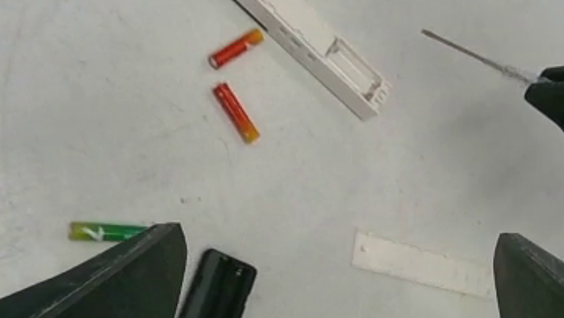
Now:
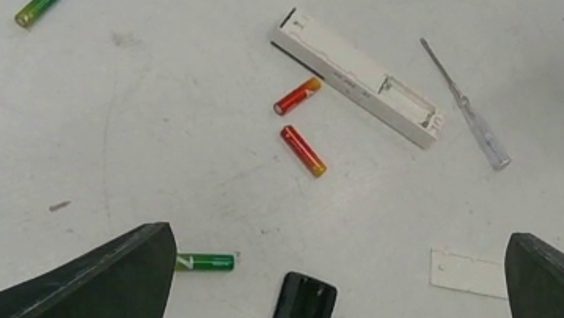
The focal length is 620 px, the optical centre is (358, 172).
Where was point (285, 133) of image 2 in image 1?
[218, 90]
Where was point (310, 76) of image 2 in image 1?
[252, 26]
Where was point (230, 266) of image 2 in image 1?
hidden
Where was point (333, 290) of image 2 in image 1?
[253, 271]
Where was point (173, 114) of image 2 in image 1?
[92, 56]
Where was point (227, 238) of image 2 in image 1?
[142, 206]
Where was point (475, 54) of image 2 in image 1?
[428, 18]
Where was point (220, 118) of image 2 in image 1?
[146, 66]
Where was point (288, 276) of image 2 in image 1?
[207, 253]
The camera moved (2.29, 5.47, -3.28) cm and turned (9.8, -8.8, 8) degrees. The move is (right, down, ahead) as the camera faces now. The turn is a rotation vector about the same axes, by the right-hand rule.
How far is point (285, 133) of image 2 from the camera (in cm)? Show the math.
Match in image 1: (218, 90)
Lens distortion: small
Corrected for the turn = (218, 90) rotated by (-9.8, 8.8, -8) degrees = (313, 210)
Shift in y = 210 − 133 = 77 px
Pixels from centre = 210 − 172 = 38 px
Depth = (focal length × move down − pixels from centre × move ahead) / shift = (620 × 5.47 − 38 × (-3.28)) / 77 = (3391.4 − (-124.64)) / 77 = 3516.04 / 77 = 45.7 cm
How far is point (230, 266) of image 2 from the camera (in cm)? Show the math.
Match in image 1: hidden, so can't triangulate
Depth ≈ 39.5 cm
